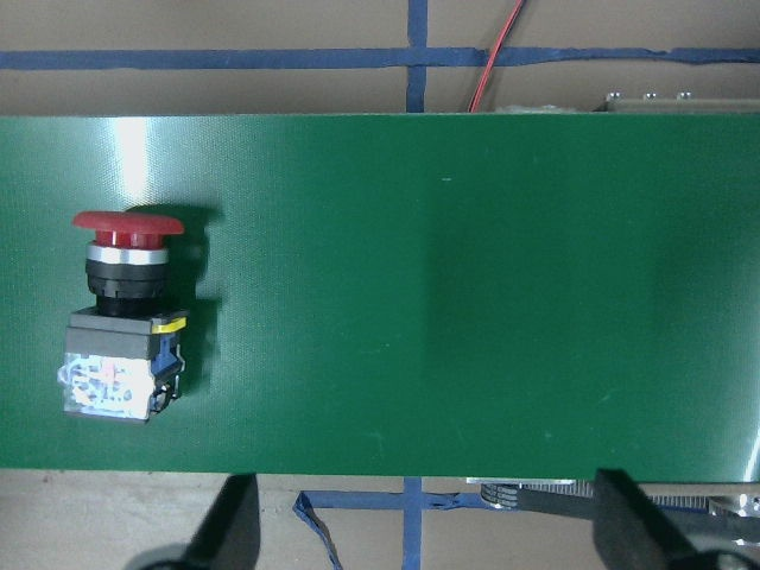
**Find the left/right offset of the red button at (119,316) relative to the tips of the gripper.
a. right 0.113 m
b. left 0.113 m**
b

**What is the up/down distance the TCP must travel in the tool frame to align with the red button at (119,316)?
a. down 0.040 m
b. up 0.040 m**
b

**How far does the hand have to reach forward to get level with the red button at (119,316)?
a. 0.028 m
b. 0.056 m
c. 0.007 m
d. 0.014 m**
b

